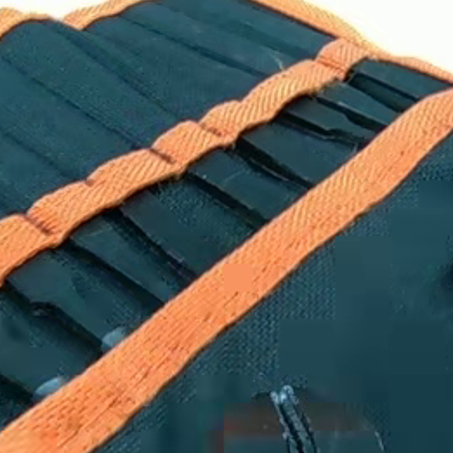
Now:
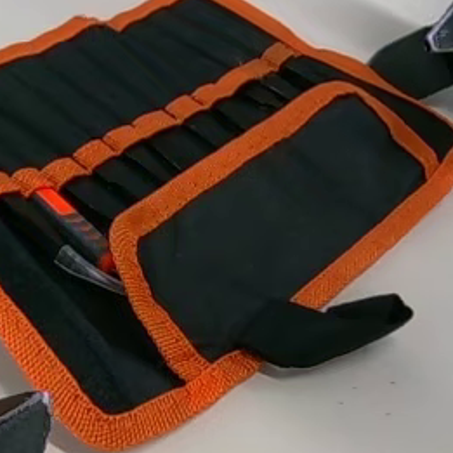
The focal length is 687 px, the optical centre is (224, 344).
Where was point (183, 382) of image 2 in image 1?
out of view
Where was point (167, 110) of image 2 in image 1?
[156, 148]
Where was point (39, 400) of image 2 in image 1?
on the gripper
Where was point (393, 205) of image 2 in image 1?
out of view
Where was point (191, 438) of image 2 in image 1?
out of view
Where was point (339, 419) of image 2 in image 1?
out of view
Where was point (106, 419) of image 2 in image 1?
out of view
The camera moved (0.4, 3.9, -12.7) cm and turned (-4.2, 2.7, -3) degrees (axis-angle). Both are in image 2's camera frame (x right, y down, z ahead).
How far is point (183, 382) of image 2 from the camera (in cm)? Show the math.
In image 1: out of view, so can't triangulate
Estimated depth ~ 20.0 cm
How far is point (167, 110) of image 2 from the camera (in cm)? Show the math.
In image 1: (156, 148)
Lens distortion: small
With the camera's turn undone = (156, 148) rotated by (4.2, -2.7, 3) degrees = (133, 87)
Parallax in x = 133 - 167 = -34 px
Pixels from centre = 133 - 224 = -91 px
Depth = (focal length * move right - pixels from centre * move ahead) / parallax = (687 * 0.4 - (-91) * (-12.7)) / (-34) = (274.8 - 1155.7) / (-34) = -880.9 / (-34) = 25.9 cm
